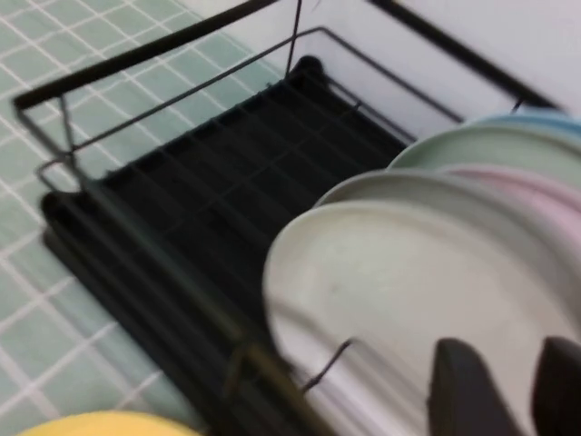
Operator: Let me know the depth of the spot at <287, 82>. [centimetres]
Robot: 54.9 centimetres.
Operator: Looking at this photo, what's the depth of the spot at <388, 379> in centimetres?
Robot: 30.6 centimetres.
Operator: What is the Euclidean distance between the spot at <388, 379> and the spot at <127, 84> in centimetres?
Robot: 37.8 centimetres.
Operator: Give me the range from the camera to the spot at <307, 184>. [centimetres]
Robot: 47.4 centimetres.
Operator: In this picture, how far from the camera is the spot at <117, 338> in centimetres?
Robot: 37.8 centimetres.
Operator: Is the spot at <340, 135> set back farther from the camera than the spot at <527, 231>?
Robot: Yes.
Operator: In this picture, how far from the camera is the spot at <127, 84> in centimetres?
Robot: 53.1 centimetres.
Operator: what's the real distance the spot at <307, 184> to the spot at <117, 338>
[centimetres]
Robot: 20.0 centimetres.
